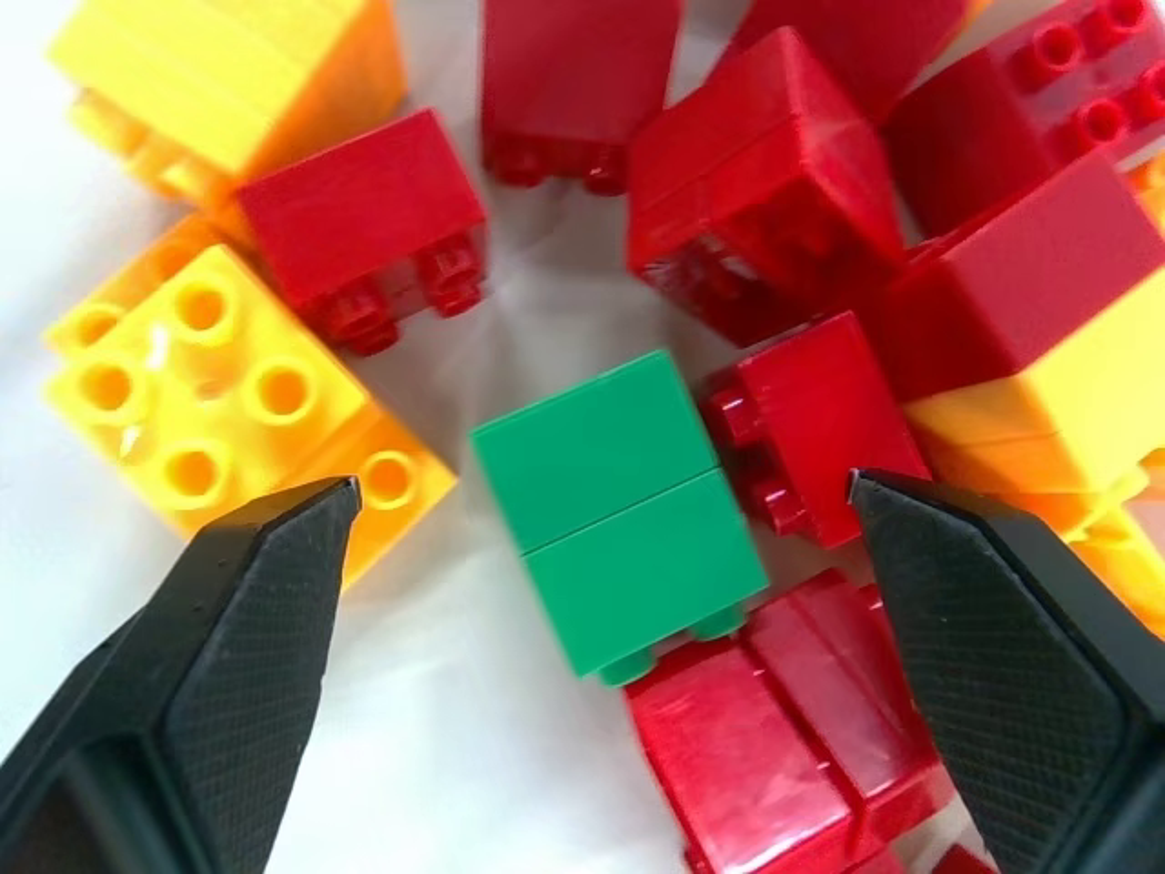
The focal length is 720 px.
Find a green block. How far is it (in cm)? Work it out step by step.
Pixel: (621, 437)
Opposite edges: (495, 493), (694, 407)
Span in the image = √((694 − 495)² + (493 − 407)²) = 217 px
Actual span ≈ 3.1 cm
Distance = focal length × actual span ÷ span in the image = 720 × 3.1 ÷ 217 = 10.3 cm
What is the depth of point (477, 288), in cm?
12.0
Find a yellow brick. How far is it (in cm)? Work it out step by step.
Pixel: (215, 401)
Opposite edges: (163, 514), (327, 351)
Span in the image = √((327 − 163)² + (514 − 351)²) = 231 px
Actual span ≈ 3.1 cm
Distance = focal length × actual span ÷ span in the image = 720 × 3.1 ÷ 231 = 9.7 cm
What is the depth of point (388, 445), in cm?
11.0
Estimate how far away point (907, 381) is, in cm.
11.0
